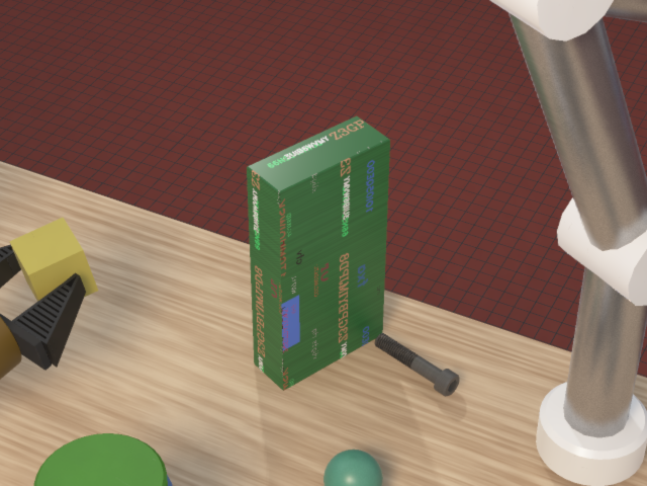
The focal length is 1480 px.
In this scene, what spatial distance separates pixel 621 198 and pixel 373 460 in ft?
0.85

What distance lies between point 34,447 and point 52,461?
0.19 metres

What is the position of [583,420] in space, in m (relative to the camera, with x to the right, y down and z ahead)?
(0.176, 0.120, 0.992)

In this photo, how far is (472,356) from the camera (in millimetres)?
1107

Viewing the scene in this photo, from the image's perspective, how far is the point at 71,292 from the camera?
96.9cm

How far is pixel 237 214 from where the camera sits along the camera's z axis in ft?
7.28

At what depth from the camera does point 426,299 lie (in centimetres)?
207.3

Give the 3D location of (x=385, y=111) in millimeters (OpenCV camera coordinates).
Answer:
(102, -215, 2424)

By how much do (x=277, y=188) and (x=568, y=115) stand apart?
0.796 feet

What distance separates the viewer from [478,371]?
1.10 meters

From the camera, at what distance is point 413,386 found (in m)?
1.08

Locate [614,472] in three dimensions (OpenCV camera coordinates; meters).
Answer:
(0.197, 0.156, 0.998)

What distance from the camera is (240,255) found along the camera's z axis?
119.7 centimetres

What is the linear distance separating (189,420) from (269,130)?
4.467 feet

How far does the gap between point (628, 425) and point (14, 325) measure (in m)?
0.42

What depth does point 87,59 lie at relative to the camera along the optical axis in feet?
8.34

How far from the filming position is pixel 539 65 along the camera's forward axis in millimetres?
757

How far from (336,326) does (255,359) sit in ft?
0.22
